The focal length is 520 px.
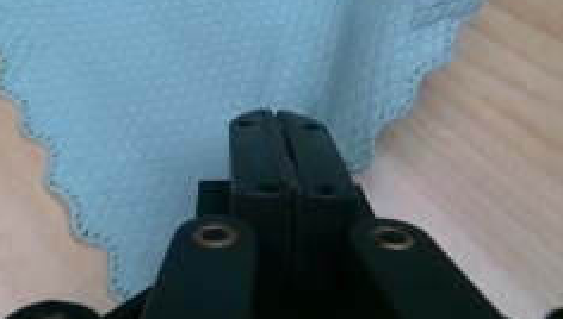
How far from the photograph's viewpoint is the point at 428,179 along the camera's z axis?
4.83 inches

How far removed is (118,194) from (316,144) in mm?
47

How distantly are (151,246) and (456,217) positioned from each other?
68 mm

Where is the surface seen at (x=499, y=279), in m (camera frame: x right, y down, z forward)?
(0.046, 0.026, 0.116)

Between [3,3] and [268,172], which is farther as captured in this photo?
[3,3]

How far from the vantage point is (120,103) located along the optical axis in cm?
10.6

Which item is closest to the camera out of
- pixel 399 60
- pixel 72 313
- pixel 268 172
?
pixel 72 313

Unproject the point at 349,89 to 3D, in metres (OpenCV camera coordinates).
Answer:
(0.013, -0.014, 0.104)

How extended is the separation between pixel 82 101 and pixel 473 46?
100 millimetres

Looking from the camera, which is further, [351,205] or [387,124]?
[387,124]

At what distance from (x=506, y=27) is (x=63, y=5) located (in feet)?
0.383

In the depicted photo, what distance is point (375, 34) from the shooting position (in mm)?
108

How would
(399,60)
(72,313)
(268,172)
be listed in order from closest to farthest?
1. (72,313)
2. (268,172)
3. (399,60)

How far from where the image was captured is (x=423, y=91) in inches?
5.15

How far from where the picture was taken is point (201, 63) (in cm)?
11.2

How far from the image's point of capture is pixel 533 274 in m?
0.118

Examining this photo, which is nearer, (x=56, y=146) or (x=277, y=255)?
(x=277, y=255)

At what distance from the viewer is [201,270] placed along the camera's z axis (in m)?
0.064

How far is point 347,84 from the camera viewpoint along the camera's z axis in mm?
105

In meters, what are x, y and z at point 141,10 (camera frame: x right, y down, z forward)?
(-0.034, -0.037, 0.123)

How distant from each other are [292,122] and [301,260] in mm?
30

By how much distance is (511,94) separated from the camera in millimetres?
135
